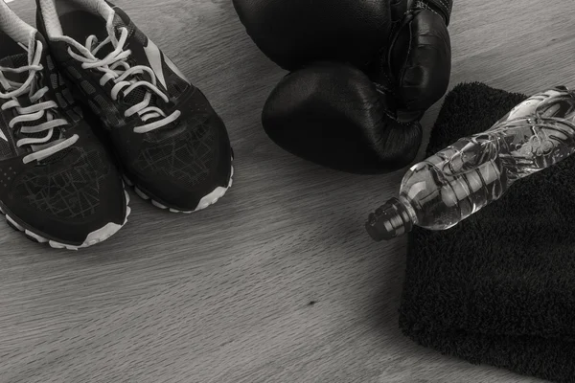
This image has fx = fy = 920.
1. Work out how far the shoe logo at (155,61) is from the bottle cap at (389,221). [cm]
32.4 centimetres
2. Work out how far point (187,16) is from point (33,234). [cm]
33.8 centimetres
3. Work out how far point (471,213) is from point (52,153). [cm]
45.6 centimetres
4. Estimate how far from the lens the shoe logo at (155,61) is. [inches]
41.2 inches
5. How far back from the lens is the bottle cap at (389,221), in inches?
37.6 inches
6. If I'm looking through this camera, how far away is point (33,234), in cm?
99.1 centimetres
